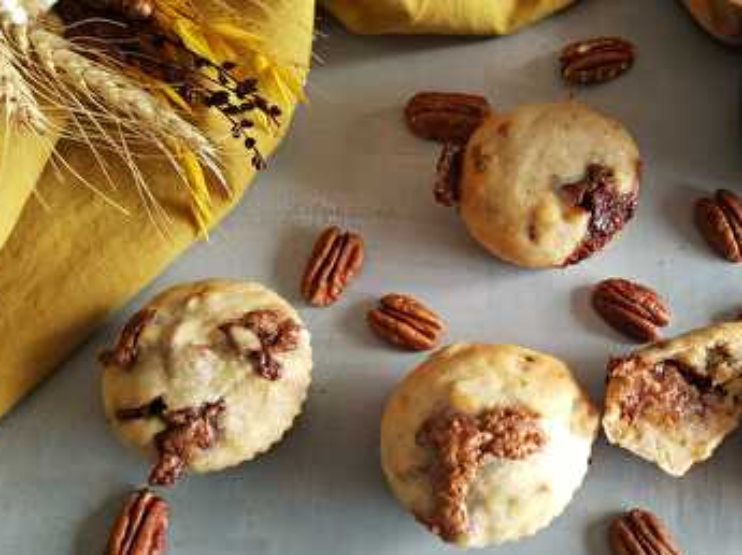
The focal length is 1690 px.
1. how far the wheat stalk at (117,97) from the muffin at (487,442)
0.154 m or so.
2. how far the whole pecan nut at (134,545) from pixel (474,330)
0.131 m or so.
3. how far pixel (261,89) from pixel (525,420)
0.143 m or so.
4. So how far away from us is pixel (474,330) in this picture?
Roughly 0.570 m from the viewpoint.
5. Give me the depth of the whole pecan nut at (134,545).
It's 0.536 m away.
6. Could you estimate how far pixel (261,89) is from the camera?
It's about 0.558 m away.
